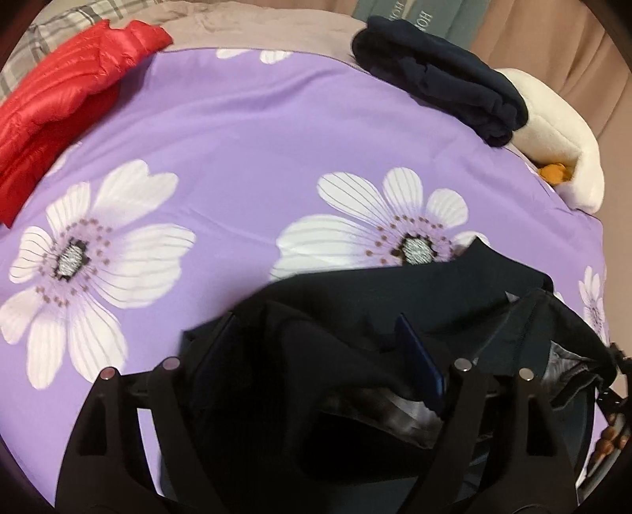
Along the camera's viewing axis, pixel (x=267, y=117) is 10.8 inches out.
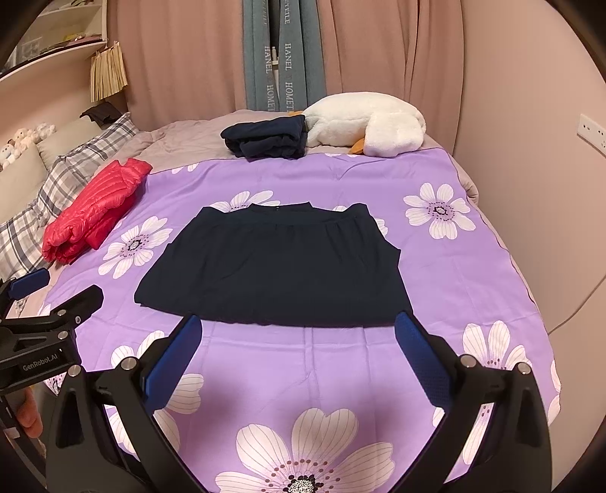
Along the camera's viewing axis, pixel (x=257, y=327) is 15.1 inches out.
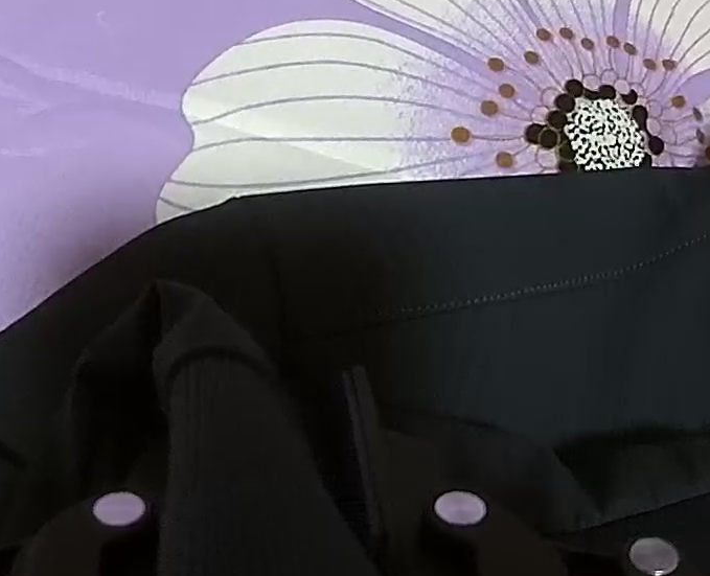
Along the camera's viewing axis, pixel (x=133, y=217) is 5.9 inches out.
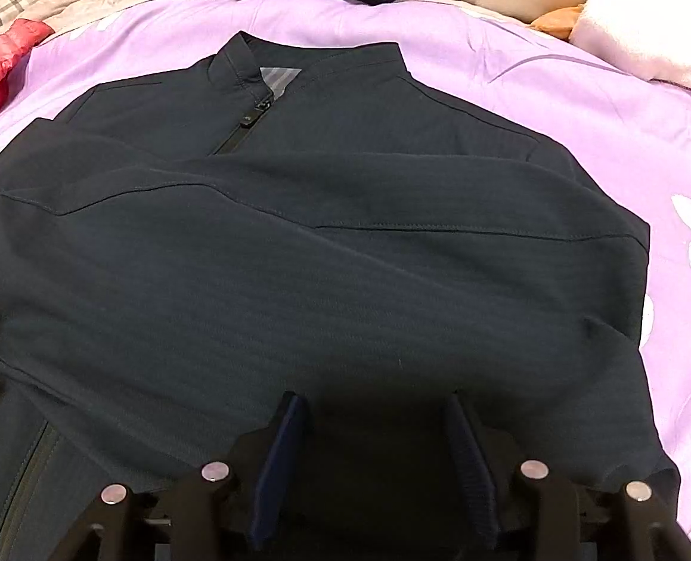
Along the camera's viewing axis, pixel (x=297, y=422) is 4.1 inches out.
